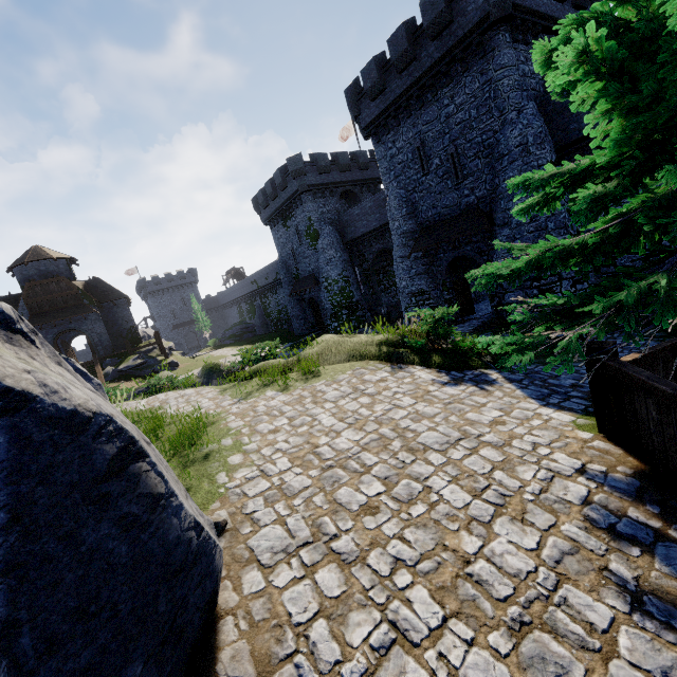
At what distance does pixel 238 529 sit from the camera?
4.05m

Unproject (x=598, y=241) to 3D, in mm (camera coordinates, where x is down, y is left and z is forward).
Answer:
(-1347, -3614, 4711)

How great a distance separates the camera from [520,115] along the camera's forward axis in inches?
642

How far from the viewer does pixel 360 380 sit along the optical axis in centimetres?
809

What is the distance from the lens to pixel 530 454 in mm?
4699

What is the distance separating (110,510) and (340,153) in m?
37.0

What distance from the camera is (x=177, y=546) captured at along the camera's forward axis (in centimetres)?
233

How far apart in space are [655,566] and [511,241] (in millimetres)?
17177

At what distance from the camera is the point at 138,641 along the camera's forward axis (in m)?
1.98

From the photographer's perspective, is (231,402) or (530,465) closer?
(530,465)

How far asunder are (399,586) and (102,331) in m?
42.3

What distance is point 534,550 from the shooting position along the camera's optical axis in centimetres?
337

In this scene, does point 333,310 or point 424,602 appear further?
point 333,310

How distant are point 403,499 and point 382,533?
562 mm

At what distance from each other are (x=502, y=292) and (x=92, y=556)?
2058cm

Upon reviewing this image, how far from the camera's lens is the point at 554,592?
299 centimetres

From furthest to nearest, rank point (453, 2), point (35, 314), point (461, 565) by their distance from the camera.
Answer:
1. point (35, 314)
2. point (453, 2)
3. point (461, 565)

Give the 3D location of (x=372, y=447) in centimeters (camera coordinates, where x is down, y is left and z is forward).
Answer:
(173, -54, 535)

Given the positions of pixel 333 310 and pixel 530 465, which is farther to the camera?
pixel 333 310

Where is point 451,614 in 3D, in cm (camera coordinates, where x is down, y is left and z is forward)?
(240, -98, 295)

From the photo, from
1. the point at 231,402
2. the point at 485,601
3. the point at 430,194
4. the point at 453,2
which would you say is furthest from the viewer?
the point at 430,194

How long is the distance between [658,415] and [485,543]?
248 centimetres

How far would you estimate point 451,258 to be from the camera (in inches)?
853
